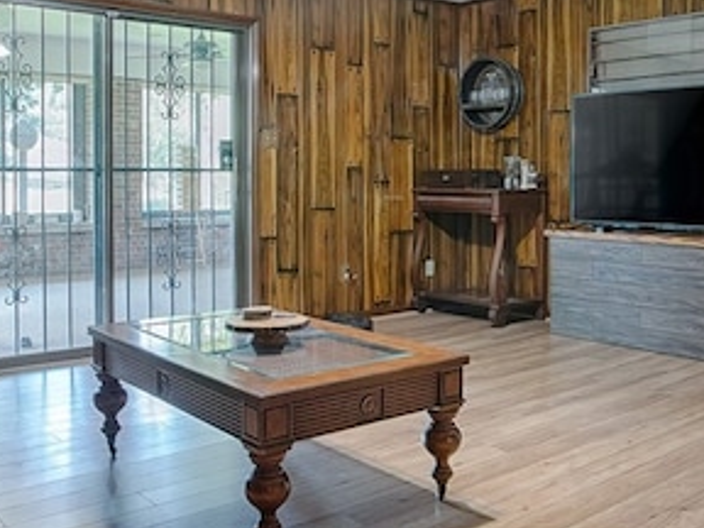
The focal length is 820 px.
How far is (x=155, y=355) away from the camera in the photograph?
2821mm

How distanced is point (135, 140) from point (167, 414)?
6.58 ft

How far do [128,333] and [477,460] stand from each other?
4.58 feet

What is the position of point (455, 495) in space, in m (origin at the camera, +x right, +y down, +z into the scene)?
(0.37, 0.78, 2.85)

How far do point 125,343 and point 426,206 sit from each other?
149 inches

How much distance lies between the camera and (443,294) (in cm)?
645

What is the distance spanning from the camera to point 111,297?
204 inches

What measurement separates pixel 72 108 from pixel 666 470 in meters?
3.84

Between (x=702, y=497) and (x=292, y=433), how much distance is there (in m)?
1.44

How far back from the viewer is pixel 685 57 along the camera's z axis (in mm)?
5092

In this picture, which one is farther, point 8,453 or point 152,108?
point 152,108

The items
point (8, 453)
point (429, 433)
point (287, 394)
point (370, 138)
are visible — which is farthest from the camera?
point (370, 138)

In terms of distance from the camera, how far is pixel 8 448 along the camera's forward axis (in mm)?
3513

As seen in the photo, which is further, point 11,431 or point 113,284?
point 113,284

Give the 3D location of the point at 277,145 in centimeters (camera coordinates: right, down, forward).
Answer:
(-50, -84, 577)

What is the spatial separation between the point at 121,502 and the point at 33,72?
294cm

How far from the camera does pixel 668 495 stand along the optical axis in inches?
109

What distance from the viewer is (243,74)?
5.64m

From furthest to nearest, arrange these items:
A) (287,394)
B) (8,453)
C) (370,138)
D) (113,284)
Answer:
(370,138) > (113,284) > (8,453) > (287,394)

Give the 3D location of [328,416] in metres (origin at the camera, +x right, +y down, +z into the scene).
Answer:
(-0.06, 0.43, 2.42)

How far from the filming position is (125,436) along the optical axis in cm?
363

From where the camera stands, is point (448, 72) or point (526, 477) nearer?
point (526, 477)

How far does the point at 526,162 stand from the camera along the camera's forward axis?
6.21 metres
